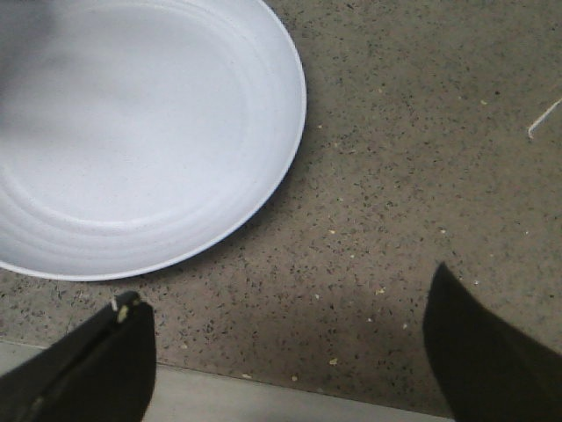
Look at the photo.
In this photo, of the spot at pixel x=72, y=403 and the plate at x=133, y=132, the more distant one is the plate at x=133, y=132.
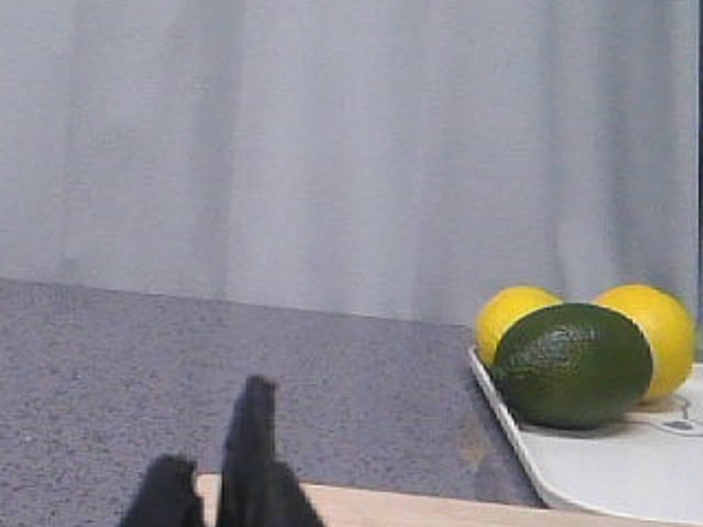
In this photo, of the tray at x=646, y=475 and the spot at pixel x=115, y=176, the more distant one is the spot at pixel x=115, y=176.
